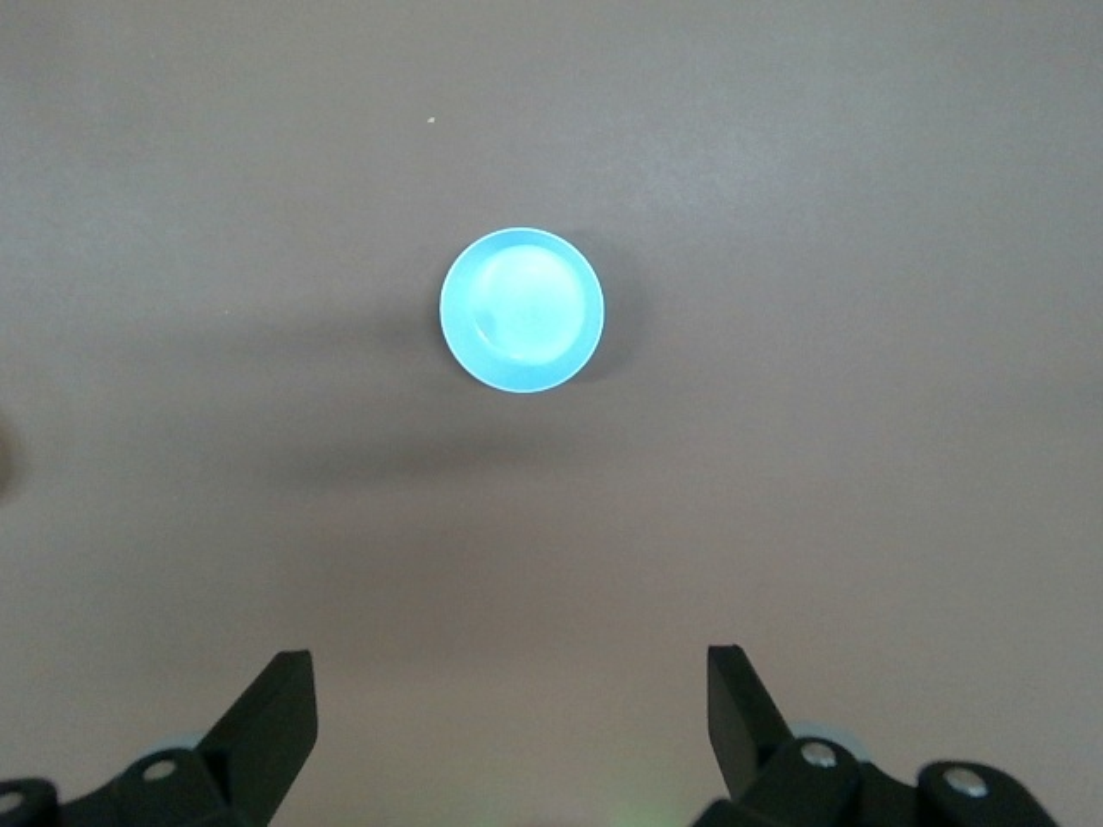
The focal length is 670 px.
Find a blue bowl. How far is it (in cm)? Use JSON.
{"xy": [519, 310], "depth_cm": 52.7}
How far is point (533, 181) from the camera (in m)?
0.503
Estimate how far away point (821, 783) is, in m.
0.097
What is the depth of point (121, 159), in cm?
51.2
